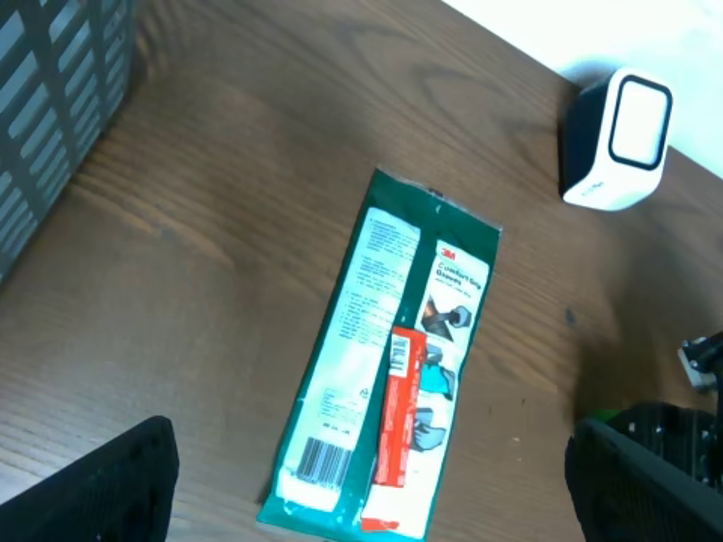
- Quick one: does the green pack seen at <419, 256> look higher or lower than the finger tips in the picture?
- In the picture, the green pack seen at <419, 256> appears higher than the finger tips.
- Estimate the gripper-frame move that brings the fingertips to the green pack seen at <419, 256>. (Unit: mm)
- Shift 45 mm right, 107 mm down and 323 mm forward.
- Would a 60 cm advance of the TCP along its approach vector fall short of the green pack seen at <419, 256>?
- No
